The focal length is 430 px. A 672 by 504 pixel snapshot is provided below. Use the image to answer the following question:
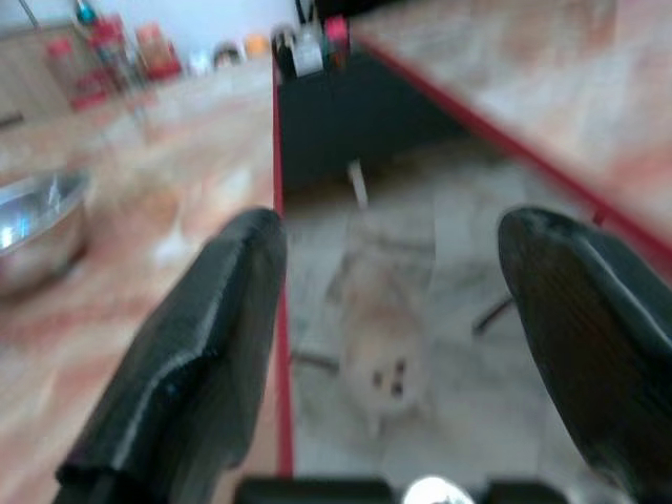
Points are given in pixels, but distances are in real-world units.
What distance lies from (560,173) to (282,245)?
18.6 cm

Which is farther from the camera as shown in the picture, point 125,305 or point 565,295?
point 125,305

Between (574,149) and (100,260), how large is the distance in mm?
282

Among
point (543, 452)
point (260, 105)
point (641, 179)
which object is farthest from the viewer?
point (543, 452)

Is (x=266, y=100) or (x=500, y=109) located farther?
(x=266, y=100)

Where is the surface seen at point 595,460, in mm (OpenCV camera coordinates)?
(44, 36, 68)

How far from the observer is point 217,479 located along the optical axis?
61 millimetres

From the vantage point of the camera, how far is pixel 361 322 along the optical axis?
0.824m

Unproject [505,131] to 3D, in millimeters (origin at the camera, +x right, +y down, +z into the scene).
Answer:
(111, -71, 265)

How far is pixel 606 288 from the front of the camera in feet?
0.205

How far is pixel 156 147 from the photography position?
0.457m

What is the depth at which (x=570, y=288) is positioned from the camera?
0.070 m

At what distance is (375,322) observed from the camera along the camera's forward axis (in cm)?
81.3

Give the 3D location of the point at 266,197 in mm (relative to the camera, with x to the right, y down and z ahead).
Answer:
(-43, -30, 278)

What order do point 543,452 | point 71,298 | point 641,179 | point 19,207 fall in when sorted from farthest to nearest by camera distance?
point 543,452 > point 19,207 > point 71,298 > point 641,179

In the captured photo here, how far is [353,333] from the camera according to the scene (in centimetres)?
81.4

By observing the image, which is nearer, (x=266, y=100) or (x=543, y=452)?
(x=266, y=100)

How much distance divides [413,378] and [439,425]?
0.640 feet

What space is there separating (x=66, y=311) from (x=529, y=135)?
27.7 centimetres

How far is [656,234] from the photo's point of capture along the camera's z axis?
0.171 m

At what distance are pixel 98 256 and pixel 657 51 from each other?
401 mm

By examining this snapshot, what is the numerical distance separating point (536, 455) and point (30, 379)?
2.853 ft

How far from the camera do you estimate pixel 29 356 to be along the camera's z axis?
7.89 inches
